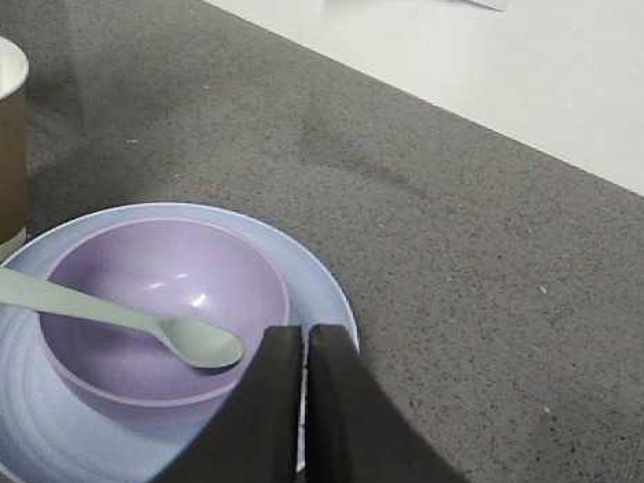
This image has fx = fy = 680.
> What's the distance to pixel (584, 61) from the camera position, in millimetres?
594
> For the log: distance between pixel (582, 269) and pixel (8, 139), in millimetres?
418
> Give the depth of pixel (497, 264) relative to the camera. I need it in millimetres.
527
> distance from camera to pixel (427, 176), in millimetres?
598
> ok so pixel (582, 269) and pixel (448, 386), which one is further away from the camera in this shot
pixel (582, 269)
> Which sits closer to the camera, pixel (8, 139) or pixel (510, 346), in this frame?
pixel (8, 139)
